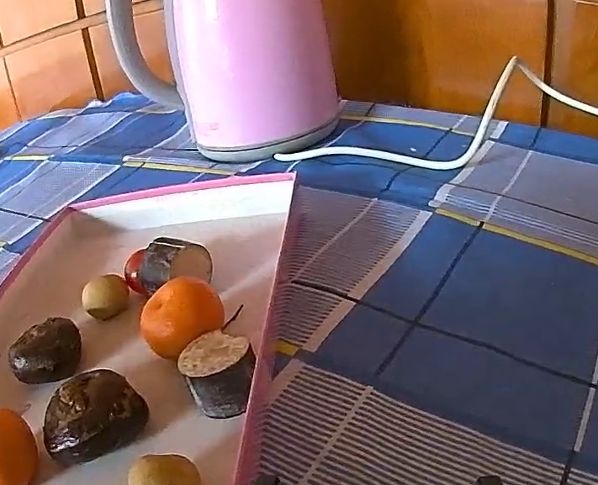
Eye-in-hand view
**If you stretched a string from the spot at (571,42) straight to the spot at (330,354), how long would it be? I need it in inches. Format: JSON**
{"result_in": 16.2}

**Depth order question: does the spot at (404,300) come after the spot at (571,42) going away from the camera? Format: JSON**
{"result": false}

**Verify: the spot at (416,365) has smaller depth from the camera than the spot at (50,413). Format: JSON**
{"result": false}

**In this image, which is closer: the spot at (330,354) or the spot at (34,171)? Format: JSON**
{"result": "spot at (330,354)"}

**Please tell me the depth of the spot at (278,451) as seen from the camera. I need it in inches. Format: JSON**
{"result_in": 7.9}

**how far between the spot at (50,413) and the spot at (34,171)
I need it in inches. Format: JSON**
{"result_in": 20.4}

